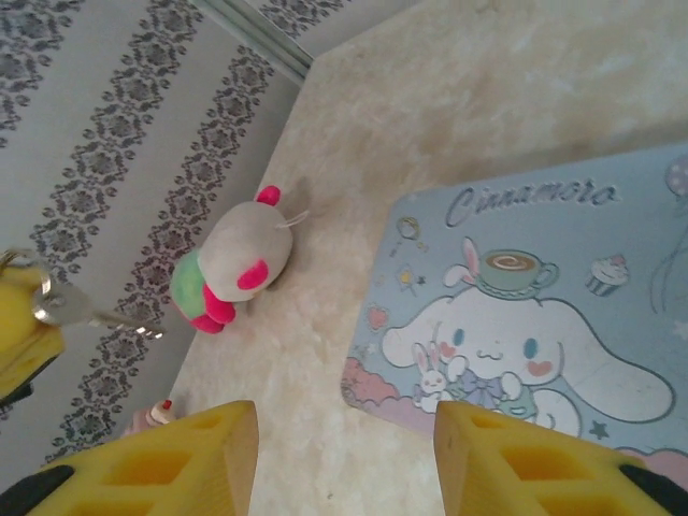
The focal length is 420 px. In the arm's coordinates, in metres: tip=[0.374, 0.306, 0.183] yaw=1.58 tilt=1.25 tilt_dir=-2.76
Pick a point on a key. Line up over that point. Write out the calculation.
Key: pixel (68, 306)
Spot straight below the gripper: (627, 493)
Error right in the image ≈ -0.072 m
Error up in the image ≈ 0.040 m
Image right, in the arm's axes = (cos(yaw), sin(yaw)) = (cos(1.58), sin(1.58)) = (-0.009, 1.000)
Image up, in the arm's axes = (-sin(yaw), cos(yaw)) = (-1.000, -0.009)
Move = error right · image right + error up · image up = -0.072 · (-0.009, 1.000) + 0.040 · (-1.000, -0.009) = (-0.039, -0.072) m
Goal = tip + move = (0.374, 0.306) + (-0.039, -0.072) = (0.335, 0.234) m
Distance to move = √((-0.039)² + (-0.072)²) = 0.082 m
Lined up already (within 0.02 m)? 0.082 ≥ 0.02, so no
